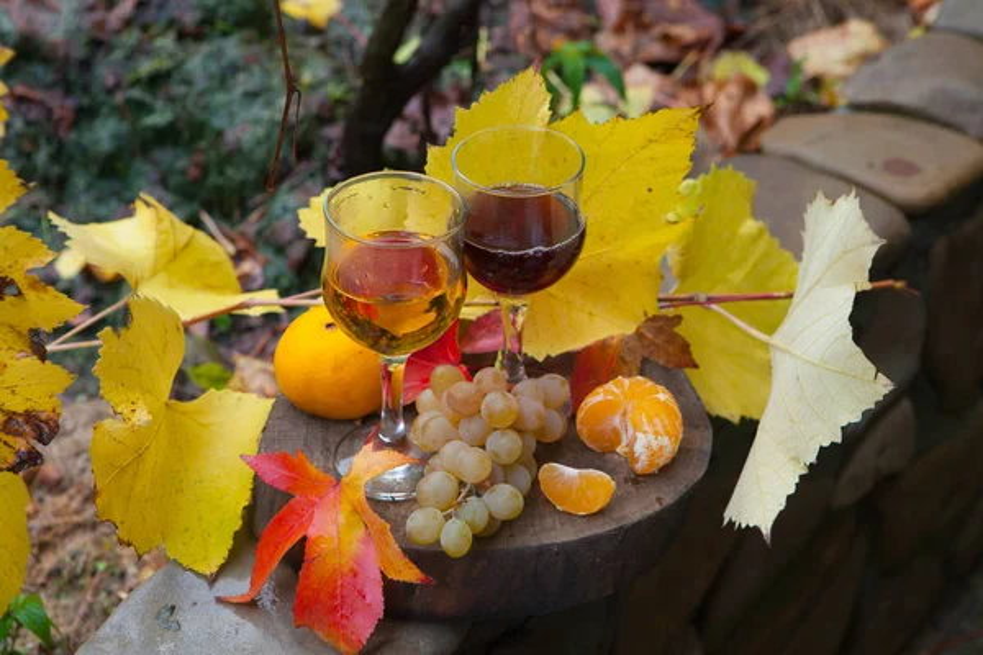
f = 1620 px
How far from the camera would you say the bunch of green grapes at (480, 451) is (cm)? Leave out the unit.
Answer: 82.0
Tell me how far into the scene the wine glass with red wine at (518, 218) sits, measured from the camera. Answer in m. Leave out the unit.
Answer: 0.838
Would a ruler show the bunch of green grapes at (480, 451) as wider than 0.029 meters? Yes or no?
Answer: yes
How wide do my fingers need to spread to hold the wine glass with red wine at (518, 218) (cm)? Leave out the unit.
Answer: 6.1
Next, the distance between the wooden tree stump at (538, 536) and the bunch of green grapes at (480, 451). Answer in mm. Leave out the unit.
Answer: 54
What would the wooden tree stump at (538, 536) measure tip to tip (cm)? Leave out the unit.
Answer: 24.2
